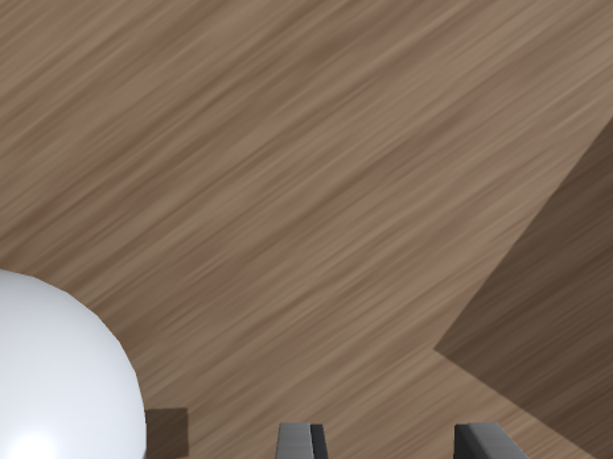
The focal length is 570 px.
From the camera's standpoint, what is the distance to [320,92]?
0.11 meters

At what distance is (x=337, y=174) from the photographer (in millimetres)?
112

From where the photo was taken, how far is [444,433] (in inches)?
4.92

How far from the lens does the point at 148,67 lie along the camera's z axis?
104 mm

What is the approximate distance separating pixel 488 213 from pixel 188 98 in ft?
0.20

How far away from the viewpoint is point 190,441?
0.12 metres

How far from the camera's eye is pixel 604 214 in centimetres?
11.9

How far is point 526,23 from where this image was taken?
0.11 m

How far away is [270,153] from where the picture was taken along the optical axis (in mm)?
110

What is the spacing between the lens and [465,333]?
121mm

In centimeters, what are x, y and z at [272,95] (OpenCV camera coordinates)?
(-0.6, -2.5, 10.8)

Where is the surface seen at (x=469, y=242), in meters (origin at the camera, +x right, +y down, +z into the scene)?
(0.032, 0.002, 0.117)

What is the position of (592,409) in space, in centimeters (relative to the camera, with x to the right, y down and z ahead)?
(6.0, 3.8, 12.7)

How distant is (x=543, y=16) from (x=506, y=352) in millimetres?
67
